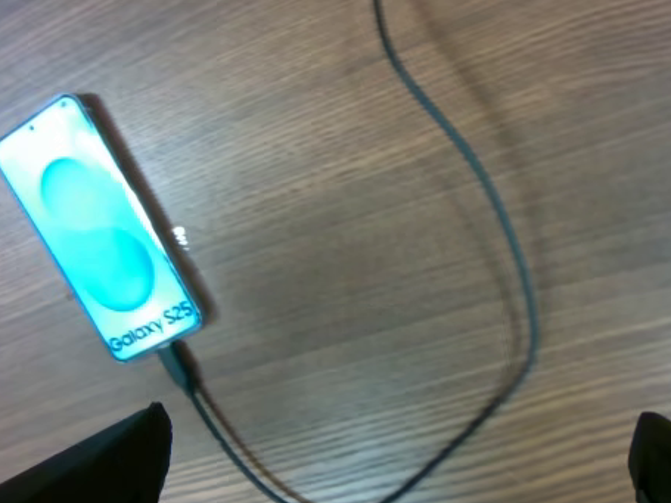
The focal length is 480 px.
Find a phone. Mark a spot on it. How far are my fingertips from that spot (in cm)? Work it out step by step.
Where the fingertips would meet: pixel (400, 434), depth ≈ 9.5 cm
Phone: pixel (53, 157), depth ≈ 26.8 cm
Ahead = object depth - fingertip depth = 26.8 - 9.5 = 17.3 cm
Right of the fingertips ≈ -19.6 cm
Down from the fingertips ≈ -9.2 cm
Straight-line distance = √(ahead² + right² + down²) = √(17.3² + (-19.6)² + (-9.2)²) = 27.7 cm
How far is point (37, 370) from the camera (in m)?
0.307
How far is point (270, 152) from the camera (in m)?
0.258
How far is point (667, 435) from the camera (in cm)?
8.3
